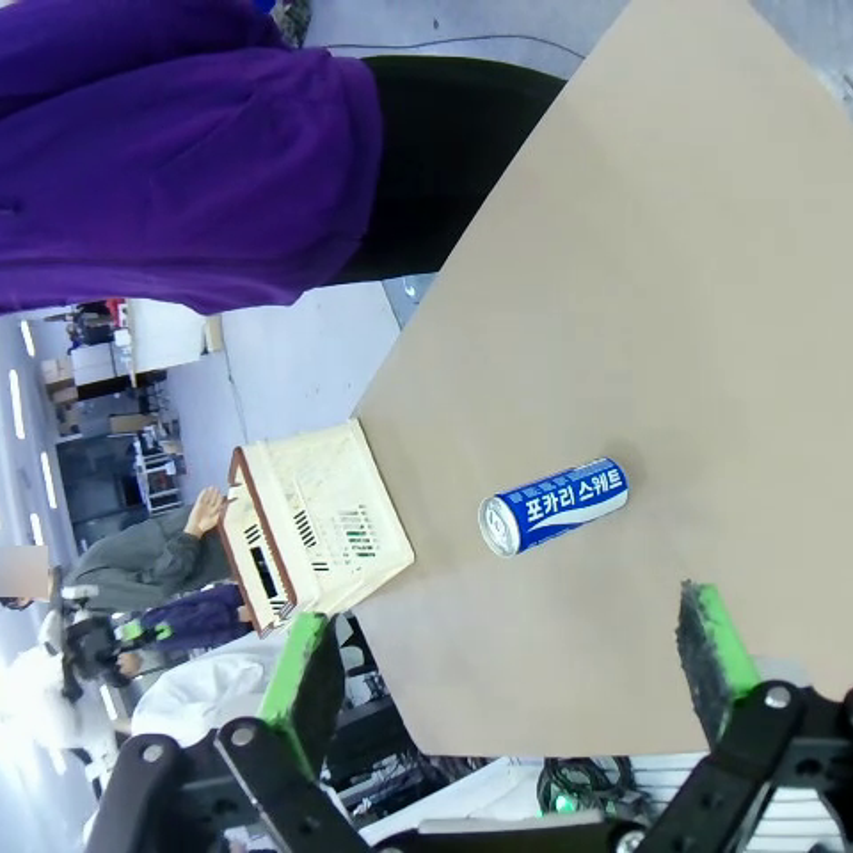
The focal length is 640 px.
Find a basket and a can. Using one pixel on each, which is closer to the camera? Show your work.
Basket: at (311, 532), depth ≈ 89.2 cm
Can: at (532, 514), depth ≈ 50.8 cm
Depths: 50.8 < 89.2
Answer: can
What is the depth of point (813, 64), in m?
1.024
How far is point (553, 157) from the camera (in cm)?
55.4
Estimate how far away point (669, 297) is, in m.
0.497
